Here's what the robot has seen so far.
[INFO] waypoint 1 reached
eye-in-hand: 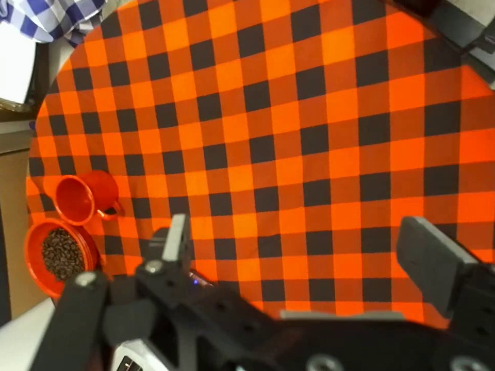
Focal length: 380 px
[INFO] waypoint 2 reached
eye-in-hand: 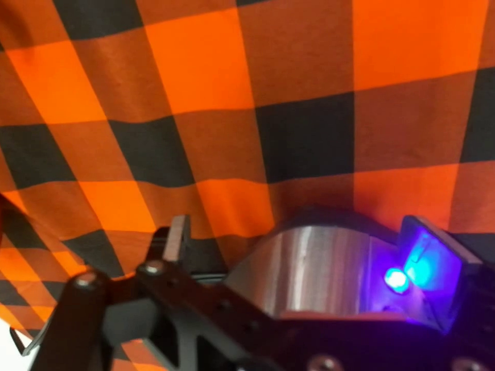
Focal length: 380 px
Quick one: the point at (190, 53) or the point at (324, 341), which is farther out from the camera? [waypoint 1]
The point at (190, 53)
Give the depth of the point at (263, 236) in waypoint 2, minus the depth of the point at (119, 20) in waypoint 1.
-410 mm
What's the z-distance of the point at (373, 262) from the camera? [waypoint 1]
Around 584 mm
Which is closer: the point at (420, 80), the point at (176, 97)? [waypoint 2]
The point at (420, 80)
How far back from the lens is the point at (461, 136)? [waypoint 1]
Around 502 mm
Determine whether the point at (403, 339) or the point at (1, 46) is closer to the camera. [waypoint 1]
The point at (403, 339)
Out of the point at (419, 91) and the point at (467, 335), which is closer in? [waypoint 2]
The point at (467, 335)
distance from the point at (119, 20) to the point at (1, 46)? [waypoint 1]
Around 573 mm
